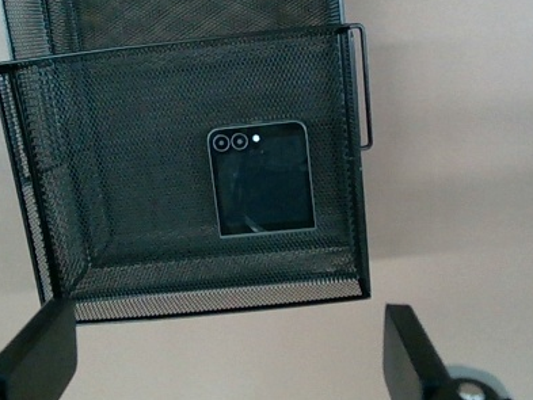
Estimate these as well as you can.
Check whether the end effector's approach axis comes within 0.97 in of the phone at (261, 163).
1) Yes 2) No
1)
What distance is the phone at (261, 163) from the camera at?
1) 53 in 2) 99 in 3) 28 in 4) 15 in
4)
